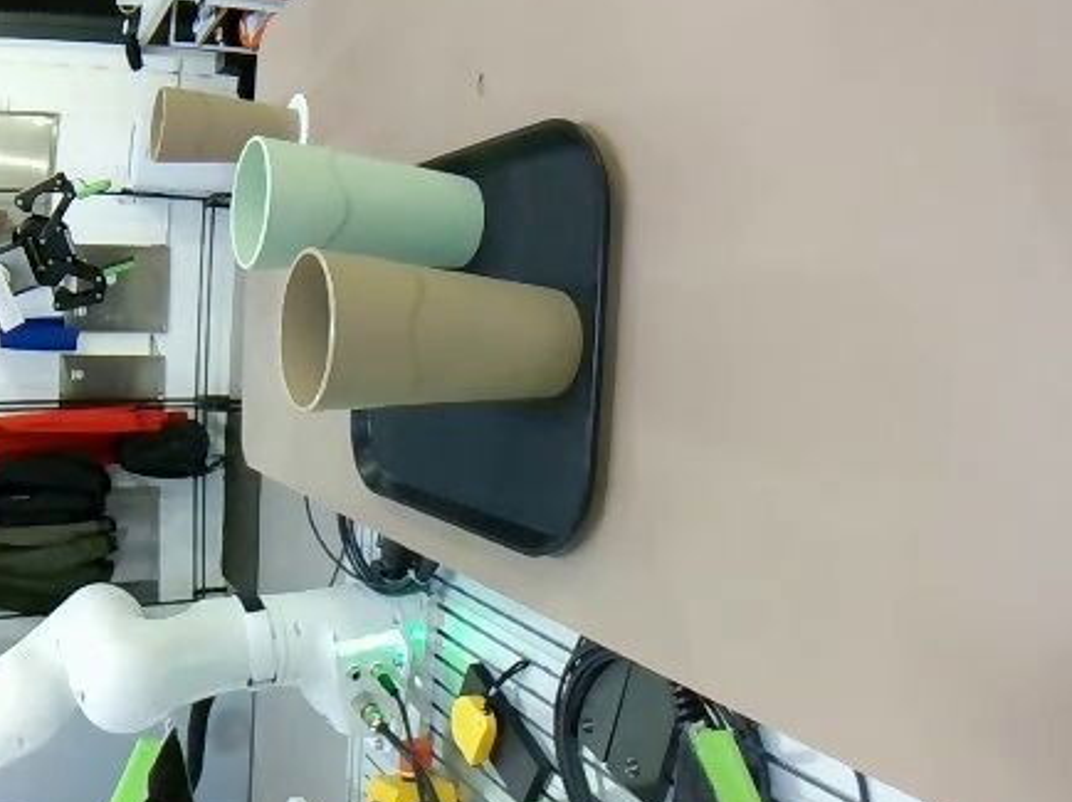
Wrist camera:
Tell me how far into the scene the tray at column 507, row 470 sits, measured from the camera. The depth is 22.8 inches.
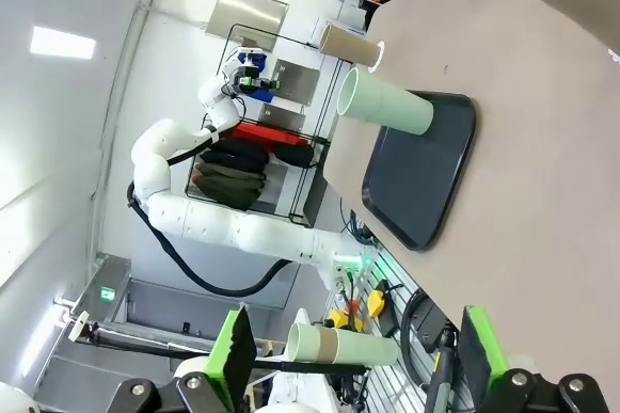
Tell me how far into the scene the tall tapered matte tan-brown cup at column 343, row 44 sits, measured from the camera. The depth is 38.1 inches.
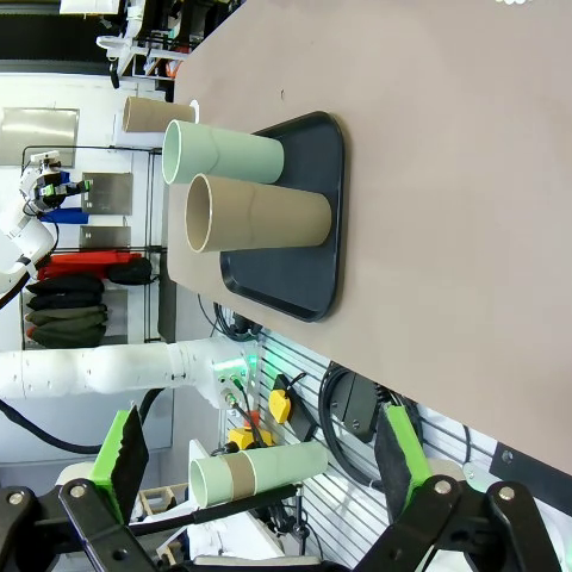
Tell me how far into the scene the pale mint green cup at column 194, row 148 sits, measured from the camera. The depth is 20.4 inches.
